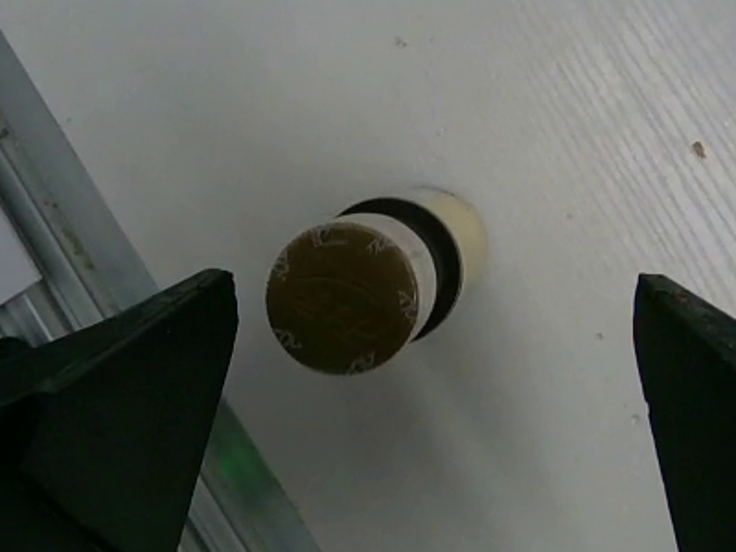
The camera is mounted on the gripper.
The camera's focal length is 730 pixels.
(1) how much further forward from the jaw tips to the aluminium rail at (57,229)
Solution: 100 millimeters.
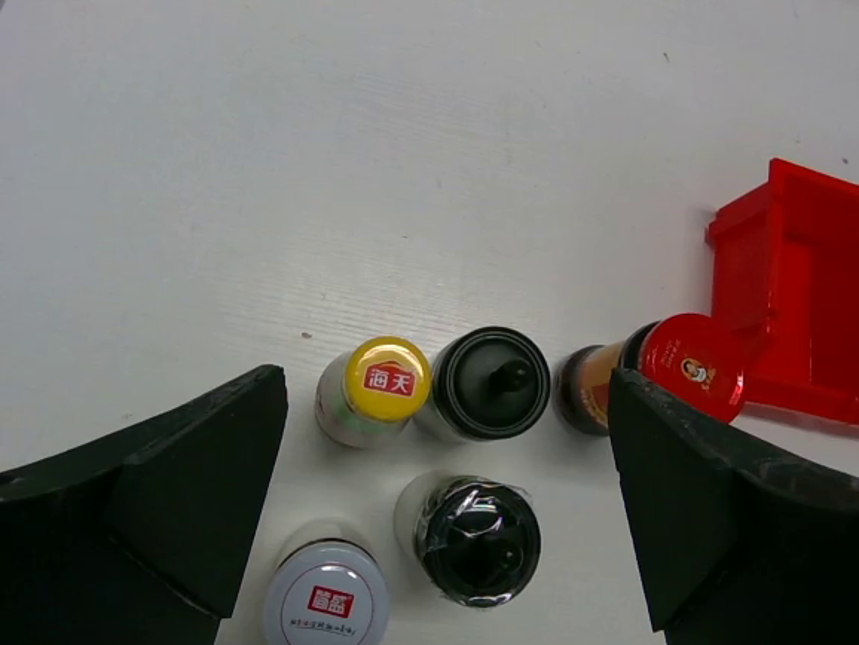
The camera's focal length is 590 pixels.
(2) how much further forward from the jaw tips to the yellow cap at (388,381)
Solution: 37 millimeters.
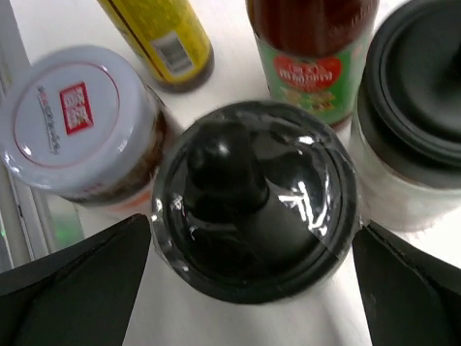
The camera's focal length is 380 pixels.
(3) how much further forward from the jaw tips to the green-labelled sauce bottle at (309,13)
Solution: 42 millimeters.
